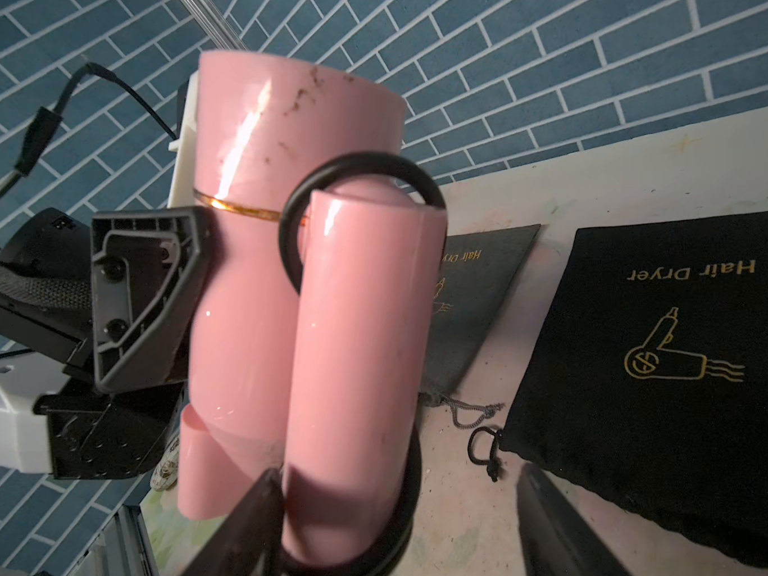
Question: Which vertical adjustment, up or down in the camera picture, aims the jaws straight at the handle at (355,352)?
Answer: It has to go up to point at the handle at (355,352).

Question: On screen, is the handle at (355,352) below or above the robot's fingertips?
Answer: The handle at (355,352) appears above the robot's fingertips in the image.

